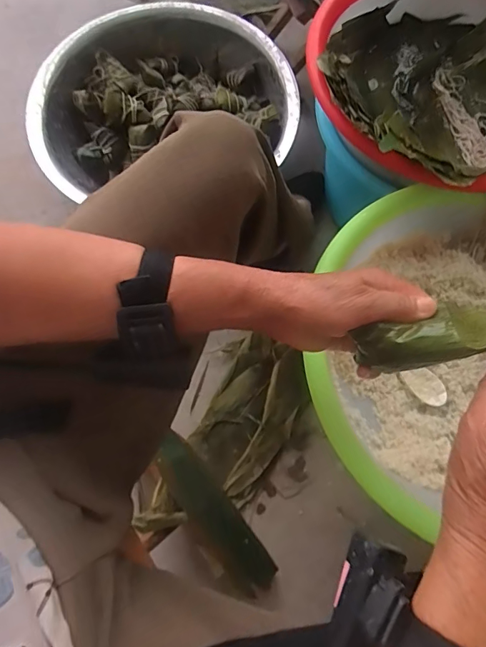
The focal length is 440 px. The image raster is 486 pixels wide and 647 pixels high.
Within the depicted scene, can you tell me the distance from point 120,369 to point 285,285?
14.0cm

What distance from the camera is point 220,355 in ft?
2.692

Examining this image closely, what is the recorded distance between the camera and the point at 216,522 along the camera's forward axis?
2.480 feet

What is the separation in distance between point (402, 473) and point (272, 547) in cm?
35.8

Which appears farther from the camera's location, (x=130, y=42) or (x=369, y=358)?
(x=130, y=42)

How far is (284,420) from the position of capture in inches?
30.25

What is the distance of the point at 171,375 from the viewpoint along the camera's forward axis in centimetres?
36.1

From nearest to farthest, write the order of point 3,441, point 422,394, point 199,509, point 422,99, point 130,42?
1. point 3,441
2. point 422,394
3. point 422,99
4. point 199,509
5. point 130,42

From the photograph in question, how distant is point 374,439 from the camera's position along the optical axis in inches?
19.89

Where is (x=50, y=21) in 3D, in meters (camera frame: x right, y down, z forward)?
(-0.480, -0.760, 1.080)

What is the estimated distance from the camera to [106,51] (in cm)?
87.4

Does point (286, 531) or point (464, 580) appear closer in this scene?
point (464, 580)

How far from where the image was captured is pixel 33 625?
0.900 feet

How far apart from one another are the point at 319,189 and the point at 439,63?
0.343 m

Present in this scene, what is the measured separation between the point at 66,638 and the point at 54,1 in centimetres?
132.0

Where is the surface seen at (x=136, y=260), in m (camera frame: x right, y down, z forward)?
(-0.071, -0.045, 0.310)

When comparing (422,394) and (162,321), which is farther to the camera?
(422,394)

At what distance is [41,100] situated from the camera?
78.4 cm

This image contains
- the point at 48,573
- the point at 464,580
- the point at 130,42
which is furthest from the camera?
the point at 130,42

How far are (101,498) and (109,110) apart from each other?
674 mm

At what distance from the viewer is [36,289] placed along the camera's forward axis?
0.294m

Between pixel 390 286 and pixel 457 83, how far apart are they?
467 mm

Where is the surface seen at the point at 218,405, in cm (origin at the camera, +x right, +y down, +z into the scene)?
(-3.7, 13.4, 79.2)
